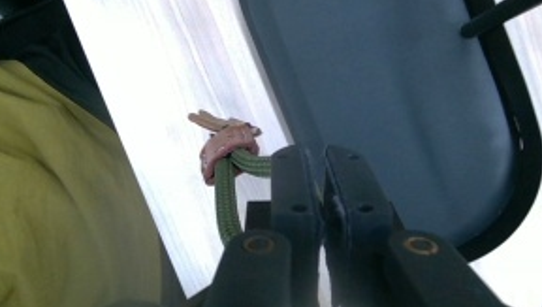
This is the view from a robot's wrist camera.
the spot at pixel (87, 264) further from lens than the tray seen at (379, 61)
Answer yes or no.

Yes.

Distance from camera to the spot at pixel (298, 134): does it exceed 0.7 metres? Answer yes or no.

No.

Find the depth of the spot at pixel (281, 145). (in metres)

0.316 metres.

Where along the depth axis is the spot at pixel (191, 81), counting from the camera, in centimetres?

31.7 centimetres.

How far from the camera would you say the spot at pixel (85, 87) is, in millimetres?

395 millimetres.

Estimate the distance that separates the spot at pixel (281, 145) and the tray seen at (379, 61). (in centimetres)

9.6 centimetres.

